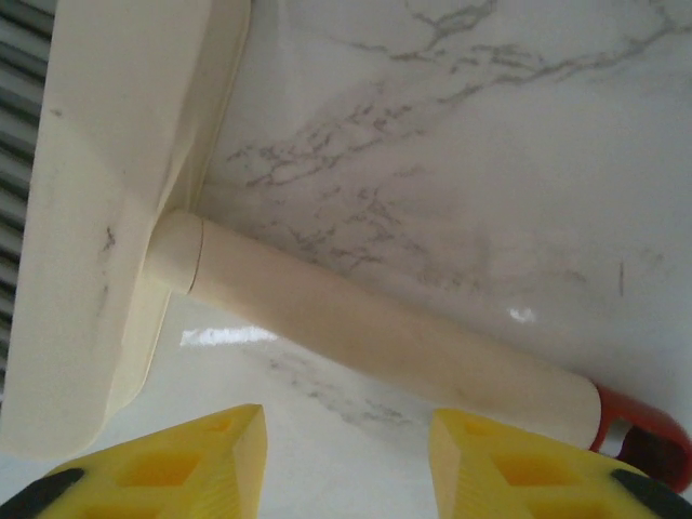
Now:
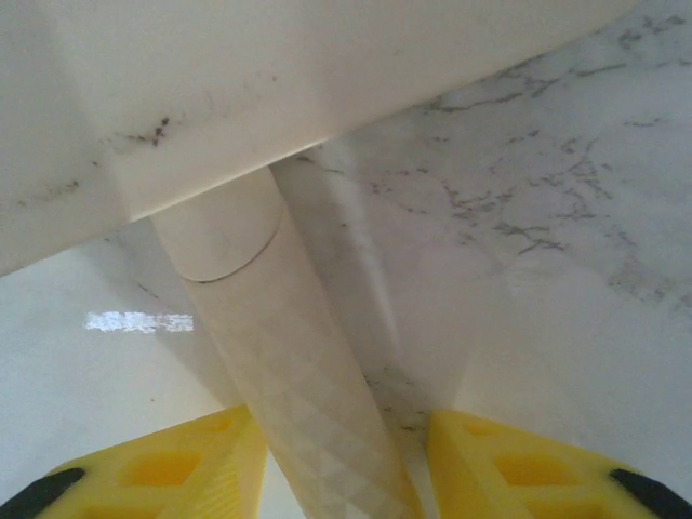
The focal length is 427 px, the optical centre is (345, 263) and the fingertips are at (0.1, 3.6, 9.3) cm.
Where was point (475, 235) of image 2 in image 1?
[318, 259]
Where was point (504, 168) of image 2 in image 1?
[324, 213]
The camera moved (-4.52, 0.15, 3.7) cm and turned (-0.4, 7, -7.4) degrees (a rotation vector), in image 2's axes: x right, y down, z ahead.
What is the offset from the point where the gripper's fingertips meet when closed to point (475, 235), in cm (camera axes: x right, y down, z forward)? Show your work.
In image 1: (318, 259)
Lens distortion: small
With the camera's turn undone = (318, 259) rotated by (0.4, -7, 7.4) degrees = (266, 249)
Shift in x = 266 − 475 = -209 px
Pixels from centre = 266 − 345 = -79 px
Depth = (focal length × move right − pixels from centre × move ahead) / shift = (427 × (-4.52) − (-79) × 3.7) / (-209) = (-1930.04 − (-292.3)) / (-209) = -1637.74 / (-209) = 7.8 cm
Right of the camera = (x − centre x) × depth / focal length = (475 − 345) × 7.8 / 427 = 2.4 cm
Down from the camera = (y − centre y) × depth / focal length = (235 − 263) × 7.8 / 427 = -0.5 cm
From the fingertips = (right, down, depth) − fingertips = (2.4, -0.5, 7.8) − (0.1, 3.6, 9.3) = (2.3, -4.1, -1.5) cm
Between the fingers? no
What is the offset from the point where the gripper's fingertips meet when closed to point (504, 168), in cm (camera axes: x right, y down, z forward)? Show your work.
In image 1: (324, 213)
Lens distortion: small
With the camera's turn undone = (324, 213) rotated by (0.4, -7, 7.4) degrees = (278, 204)
Shift in x = 278 − 504 = -226 px
Pixels from centre = 278 − 345 = -67 px
Depth = (focal length × move right − pixels from centre × move ahead) / shift = (427 × (-4.52) − (-67) × 3.7) / (-226) = (-1930.04 − (-247.9)) / (-226) = -1682.14 / (-226) = 7.4 cm
Right of the camera = (x − centre x) × depth / focal length = (504 − 345) × 7.4 / 427 = 2.8 cm
Down from the camera = (y − centre y) × depth / focal length = (168 − 263) × 7.4 / 427 = -1.6 cm
From the fingertips = (right, down, depth) − fingertips = (2.8, -1.6, 7.4) − (0.1, 3.6, 9.3) = (2.7, -5.2, -1.9) cm
Between the fingers? no
